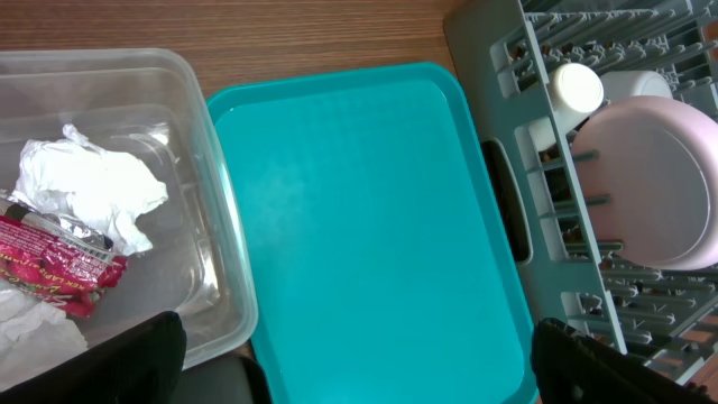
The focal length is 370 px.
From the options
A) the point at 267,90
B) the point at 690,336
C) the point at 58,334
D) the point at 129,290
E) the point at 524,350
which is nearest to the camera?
the point at 58,334

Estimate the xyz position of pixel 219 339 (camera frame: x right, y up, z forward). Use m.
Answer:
(-0.083, -0.080, 0.213)

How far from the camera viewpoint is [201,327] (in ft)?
0.933

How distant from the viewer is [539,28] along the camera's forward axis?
1.327ft

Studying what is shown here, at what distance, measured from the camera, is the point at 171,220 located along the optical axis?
296 millimetres

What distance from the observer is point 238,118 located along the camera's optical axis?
0.330 meters

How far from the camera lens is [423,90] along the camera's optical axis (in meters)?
0.422

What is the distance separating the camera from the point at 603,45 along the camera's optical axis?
0.494 meters

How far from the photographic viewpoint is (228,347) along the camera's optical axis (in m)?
0.213

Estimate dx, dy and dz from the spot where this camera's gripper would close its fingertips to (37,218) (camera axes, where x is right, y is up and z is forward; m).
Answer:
(-0.197, 0.025, 0.126)

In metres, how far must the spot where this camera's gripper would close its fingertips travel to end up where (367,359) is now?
0.282

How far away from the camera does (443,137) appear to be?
425 mm

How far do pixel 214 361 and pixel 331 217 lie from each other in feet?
0.522

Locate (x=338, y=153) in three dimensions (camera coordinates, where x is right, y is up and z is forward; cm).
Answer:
(-2.2, 5.1, 36.8)

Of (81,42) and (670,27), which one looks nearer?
(81,42)

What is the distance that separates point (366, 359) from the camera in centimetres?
35.1

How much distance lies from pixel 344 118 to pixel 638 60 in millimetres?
430

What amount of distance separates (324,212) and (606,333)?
31.7 cm

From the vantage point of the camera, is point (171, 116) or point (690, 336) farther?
point (690, 336)

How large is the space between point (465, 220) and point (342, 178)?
0.157 m

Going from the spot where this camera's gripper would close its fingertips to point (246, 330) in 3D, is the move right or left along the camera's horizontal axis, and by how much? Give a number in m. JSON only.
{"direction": "left", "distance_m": 0.067}

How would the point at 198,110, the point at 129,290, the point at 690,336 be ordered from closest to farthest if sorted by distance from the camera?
the point at 198,110 → the point at 129,290 → the point at 690,336

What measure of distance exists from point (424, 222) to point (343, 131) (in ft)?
0.431

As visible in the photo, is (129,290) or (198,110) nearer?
(198,110)

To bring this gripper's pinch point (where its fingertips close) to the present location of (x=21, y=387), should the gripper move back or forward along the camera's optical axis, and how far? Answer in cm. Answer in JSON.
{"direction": "back", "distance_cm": 3.7}

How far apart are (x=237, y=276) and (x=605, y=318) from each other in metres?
0.365

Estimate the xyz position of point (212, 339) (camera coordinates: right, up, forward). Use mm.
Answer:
(-89, -82, 217)
